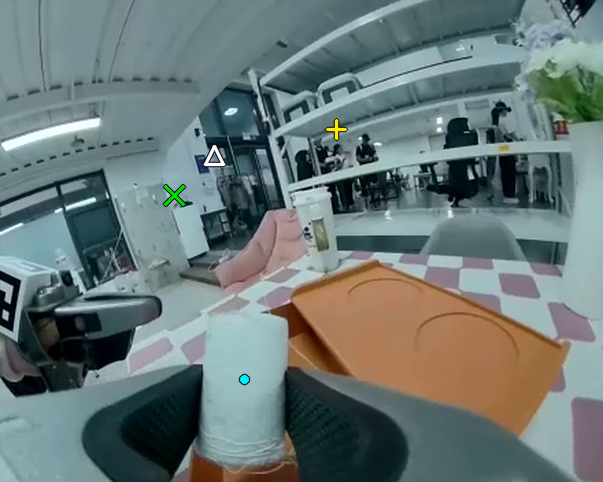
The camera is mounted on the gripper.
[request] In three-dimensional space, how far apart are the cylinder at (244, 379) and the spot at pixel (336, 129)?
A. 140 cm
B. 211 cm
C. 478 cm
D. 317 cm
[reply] B
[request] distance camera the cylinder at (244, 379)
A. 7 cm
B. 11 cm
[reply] A
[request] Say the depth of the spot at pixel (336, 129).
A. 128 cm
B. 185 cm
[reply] B
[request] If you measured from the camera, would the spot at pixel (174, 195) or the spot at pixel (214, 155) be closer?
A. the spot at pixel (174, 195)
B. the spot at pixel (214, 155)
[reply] A
